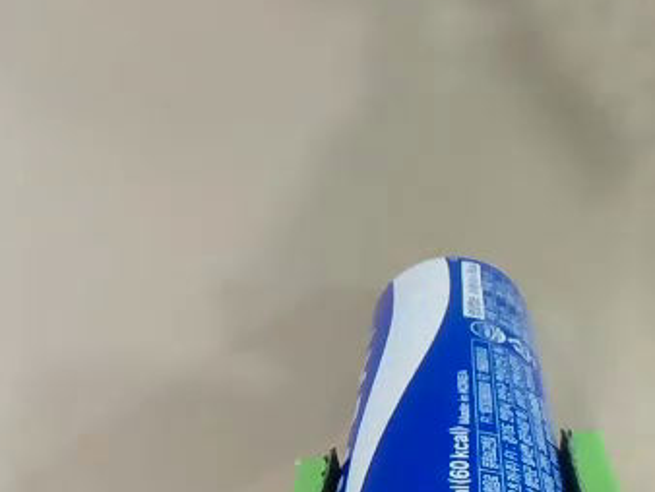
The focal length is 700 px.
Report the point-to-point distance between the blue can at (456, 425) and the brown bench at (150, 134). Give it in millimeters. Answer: 167mm.
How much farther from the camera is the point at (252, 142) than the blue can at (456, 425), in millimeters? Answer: 122mm.
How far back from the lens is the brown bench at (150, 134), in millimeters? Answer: 246mm.
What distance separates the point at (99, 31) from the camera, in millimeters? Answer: 239mm.
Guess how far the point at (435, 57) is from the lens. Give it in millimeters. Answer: 237mm.
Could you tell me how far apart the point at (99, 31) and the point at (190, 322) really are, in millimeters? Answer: 112mm.
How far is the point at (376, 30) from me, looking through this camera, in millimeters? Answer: 236mm.
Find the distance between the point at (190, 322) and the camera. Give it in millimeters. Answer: 260mm.
